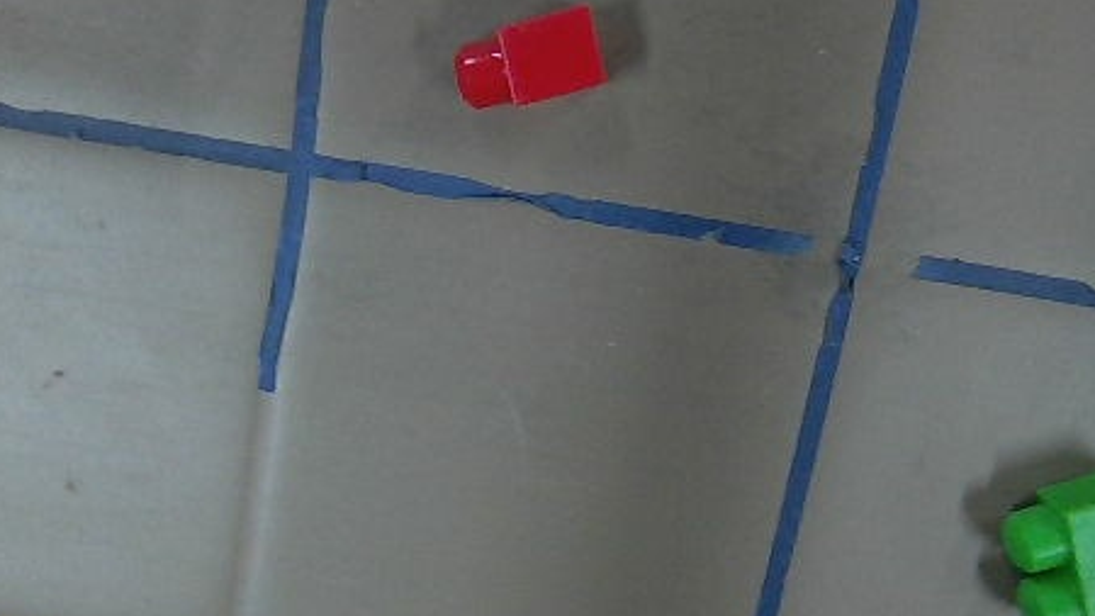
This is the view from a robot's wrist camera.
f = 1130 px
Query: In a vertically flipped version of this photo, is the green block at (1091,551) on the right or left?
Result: right
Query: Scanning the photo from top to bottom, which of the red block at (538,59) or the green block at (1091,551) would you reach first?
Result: the red block
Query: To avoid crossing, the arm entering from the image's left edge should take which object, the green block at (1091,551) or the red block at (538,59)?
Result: the red block
